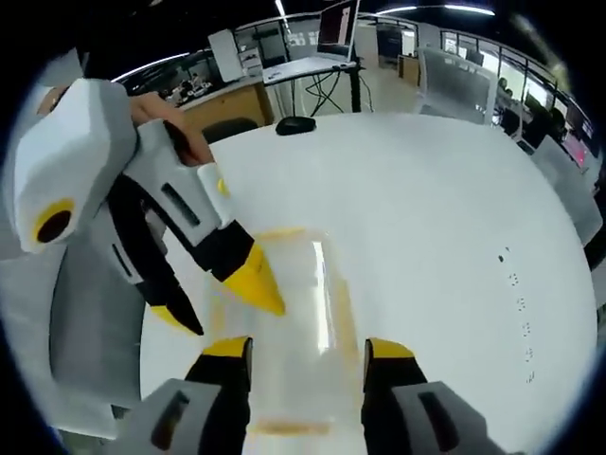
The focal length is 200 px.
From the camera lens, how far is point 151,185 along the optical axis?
6.8 cm

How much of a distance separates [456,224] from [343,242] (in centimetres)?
18.2

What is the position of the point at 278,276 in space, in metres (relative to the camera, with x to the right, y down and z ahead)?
(-0.031, 0.042, 0.245)

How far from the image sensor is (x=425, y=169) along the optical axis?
0.305m

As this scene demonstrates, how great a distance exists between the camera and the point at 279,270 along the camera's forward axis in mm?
249

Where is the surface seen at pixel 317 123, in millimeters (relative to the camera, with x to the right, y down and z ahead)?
(36, -307, 452)

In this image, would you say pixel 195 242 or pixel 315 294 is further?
pixel 315 294

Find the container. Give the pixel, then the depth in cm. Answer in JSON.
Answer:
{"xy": [298, 332], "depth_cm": 20.4}

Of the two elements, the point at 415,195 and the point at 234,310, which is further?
the point at 415,195

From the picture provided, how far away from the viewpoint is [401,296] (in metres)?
0.203

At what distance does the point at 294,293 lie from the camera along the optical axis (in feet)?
0.751

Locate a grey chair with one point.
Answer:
(95, 313)

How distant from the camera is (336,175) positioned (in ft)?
1.067

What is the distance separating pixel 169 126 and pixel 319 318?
21.7cm

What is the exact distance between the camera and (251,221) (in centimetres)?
30.3

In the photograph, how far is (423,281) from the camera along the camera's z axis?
206mm

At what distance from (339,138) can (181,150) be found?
38.0 centimetres

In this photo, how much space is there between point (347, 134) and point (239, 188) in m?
0.268
